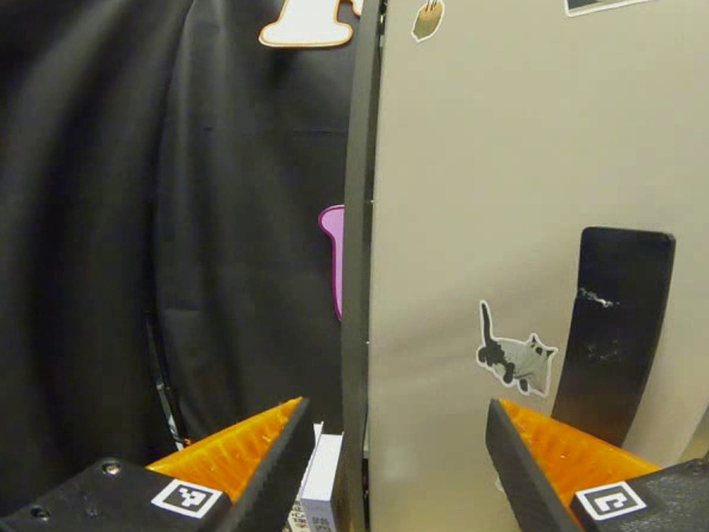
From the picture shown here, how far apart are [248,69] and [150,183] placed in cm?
29.4

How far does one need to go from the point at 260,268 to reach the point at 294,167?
0.688 feet

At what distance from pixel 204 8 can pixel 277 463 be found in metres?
0.874

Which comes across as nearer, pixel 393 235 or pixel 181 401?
pixel 393 235

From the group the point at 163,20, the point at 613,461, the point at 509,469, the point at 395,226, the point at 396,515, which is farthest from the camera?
the point at 163,20

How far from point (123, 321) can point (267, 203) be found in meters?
0.347

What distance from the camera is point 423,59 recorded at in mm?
209

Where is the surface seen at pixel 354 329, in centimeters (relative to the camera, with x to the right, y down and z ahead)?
(-0.1, 5.6, 29.3)

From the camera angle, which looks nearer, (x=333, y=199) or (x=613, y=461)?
(x=613, y=461)

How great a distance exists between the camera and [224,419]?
68.5 centimetres

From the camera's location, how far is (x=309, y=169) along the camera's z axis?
2.087 feet

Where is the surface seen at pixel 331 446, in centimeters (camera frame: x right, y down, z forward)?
(-3.8, 27.4, 45.8)

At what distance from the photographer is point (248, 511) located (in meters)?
0.074

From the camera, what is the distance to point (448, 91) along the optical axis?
191mm

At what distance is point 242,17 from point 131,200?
0.459 m

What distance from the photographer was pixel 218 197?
25.15 inches

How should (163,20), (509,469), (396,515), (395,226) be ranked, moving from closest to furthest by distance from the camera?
(509,469) → (395,226) → (396,515) → (163,20)

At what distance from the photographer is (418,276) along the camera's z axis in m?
0.232

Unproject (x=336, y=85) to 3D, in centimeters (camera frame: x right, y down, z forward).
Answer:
(-4.0, -35.5, 59.8)

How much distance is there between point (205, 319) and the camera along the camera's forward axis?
25.85 inches

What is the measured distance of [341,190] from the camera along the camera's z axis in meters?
0.637

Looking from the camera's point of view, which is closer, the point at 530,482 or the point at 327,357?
the point at 530,482

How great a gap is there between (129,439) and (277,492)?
0.645m
